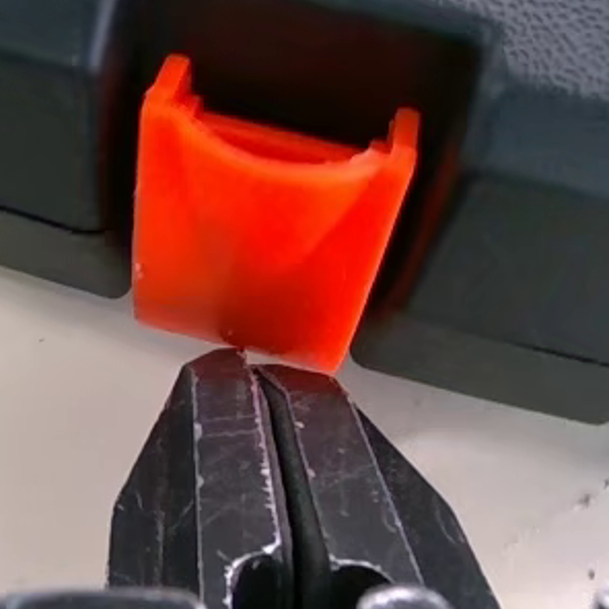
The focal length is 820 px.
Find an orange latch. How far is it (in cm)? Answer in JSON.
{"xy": [270, 219], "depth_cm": 7.0}
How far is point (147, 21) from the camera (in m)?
0.071
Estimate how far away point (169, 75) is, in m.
0.071
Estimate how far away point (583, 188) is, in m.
0.066
